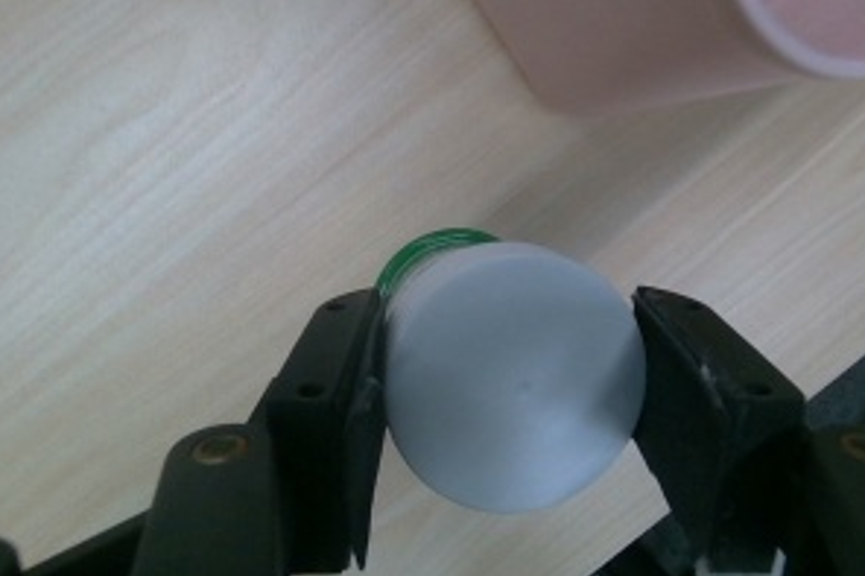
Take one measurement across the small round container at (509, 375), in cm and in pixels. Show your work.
Actual size ≈ 4.0 cm
Edges: (507, 241), (521, 509)
Apparent size = √((521 − 507)² + (509 − 241)²) = 268 px
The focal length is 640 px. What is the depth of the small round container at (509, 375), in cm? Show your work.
Depth = focal length × actual size ÷ apparent size = 640 × 4.0 ÷ 268 = 9.6 cm
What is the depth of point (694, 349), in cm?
8.5
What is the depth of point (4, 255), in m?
0.200
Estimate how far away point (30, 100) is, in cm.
19.3
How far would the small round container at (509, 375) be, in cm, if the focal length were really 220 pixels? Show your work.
Depth = focal length × actual size ÷ apparent size = 220 × 4.0 ÷ 268 = 3.3 cm
